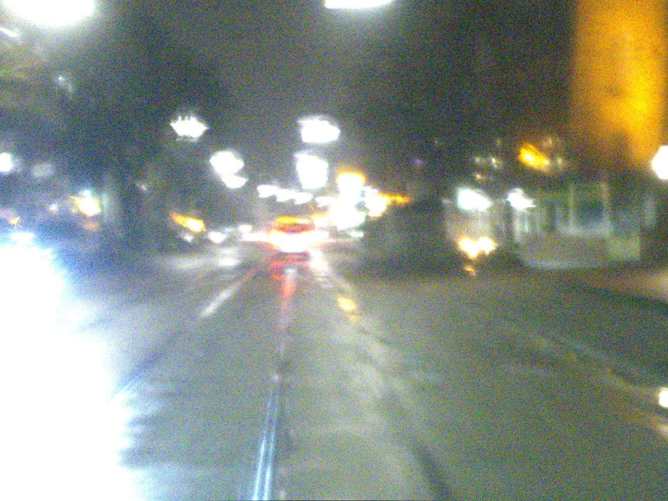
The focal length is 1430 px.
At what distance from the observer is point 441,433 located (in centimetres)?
1055

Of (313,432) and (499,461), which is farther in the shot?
(313,432)

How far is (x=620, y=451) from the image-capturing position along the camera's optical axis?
989cm

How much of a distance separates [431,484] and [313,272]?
66226mm

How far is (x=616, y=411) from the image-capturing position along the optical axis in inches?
485

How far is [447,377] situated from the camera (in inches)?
581

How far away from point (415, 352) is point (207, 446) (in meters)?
7.74

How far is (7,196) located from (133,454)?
37633 mm

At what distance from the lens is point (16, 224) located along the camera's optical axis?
46023 millimetres

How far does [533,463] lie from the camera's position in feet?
30.4

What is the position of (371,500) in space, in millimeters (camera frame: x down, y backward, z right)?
(1394, -8039, 209)

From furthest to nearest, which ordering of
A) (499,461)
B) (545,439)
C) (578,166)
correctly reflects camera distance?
(578,166), (545,439), (499,461)

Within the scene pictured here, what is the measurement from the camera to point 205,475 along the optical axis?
8705mm

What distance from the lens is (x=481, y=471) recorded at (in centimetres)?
887

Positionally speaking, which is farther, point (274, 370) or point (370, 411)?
point (274, 370)

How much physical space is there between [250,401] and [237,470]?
3.36m

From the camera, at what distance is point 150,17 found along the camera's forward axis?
67739mm

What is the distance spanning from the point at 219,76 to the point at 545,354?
179 feet

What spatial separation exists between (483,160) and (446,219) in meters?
3.21

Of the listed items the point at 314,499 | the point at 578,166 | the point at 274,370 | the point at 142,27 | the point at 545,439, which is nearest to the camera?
the point at 314,499

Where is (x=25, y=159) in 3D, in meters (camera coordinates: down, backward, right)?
(-2.92, -45.99, -9.94)

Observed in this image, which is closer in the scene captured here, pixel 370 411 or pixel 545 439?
pixel 545 439

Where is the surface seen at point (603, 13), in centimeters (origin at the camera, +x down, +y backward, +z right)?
(-838, -5114, 961)
